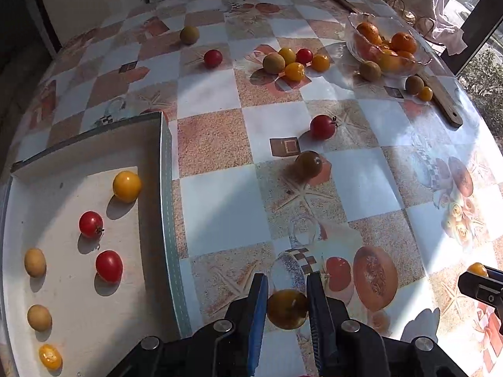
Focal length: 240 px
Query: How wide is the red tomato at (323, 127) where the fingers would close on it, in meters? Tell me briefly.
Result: The red tomato at (323, 127) has a width of 0.024 m.
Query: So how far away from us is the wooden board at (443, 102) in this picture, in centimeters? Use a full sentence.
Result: The wooden board at (443, 102) lies at roughly 26.2 cm from the camera.
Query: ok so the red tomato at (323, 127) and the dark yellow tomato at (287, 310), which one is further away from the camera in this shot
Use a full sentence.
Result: Comparing the dark yellow tomato at (287, 310) and the red tomato at (323, 127), the more distant object is the red tomato.
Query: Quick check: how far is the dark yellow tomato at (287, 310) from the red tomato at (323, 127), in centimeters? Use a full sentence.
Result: The dark yellow tomato at (287, 310) and the red tomato at (323, 127) sit about 15.4 cm from each other.
